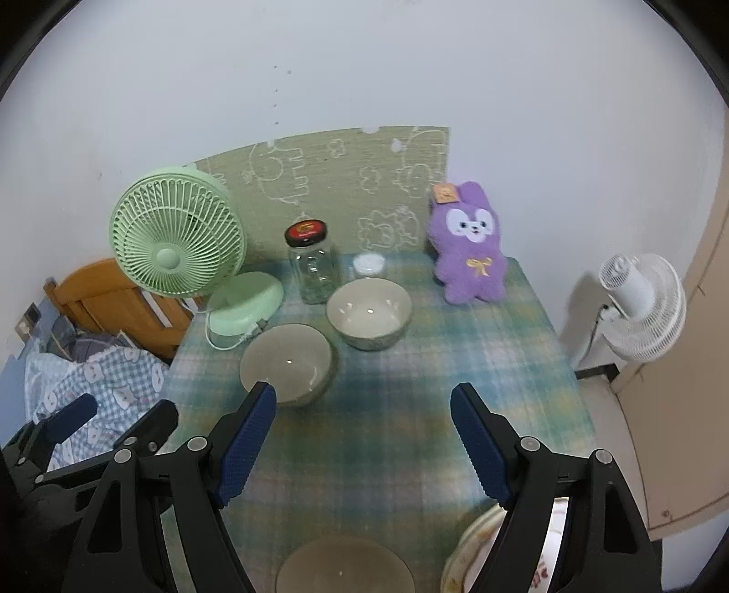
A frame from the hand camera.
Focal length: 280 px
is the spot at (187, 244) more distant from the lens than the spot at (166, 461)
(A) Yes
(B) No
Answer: A
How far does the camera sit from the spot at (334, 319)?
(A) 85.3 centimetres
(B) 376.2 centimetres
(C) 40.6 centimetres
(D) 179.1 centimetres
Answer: C
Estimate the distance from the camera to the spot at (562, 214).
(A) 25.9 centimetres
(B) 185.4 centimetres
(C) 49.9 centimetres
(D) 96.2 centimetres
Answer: C
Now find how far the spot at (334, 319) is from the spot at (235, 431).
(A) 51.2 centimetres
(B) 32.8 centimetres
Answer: B
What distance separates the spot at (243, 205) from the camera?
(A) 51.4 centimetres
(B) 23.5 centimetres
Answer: A
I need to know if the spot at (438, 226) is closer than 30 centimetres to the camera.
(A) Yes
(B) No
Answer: B
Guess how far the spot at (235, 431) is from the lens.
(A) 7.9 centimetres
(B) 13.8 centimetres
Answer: A
